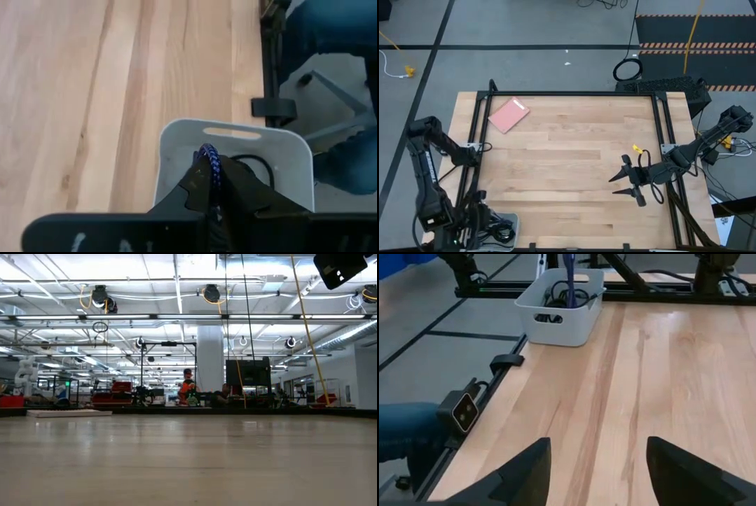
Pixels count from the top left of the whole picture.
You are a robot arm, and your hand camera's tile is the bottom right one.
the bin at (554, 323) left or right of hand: left
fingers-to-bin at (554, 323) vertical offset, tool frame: 2.0 cm up
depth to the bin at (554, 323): 47.3 cm
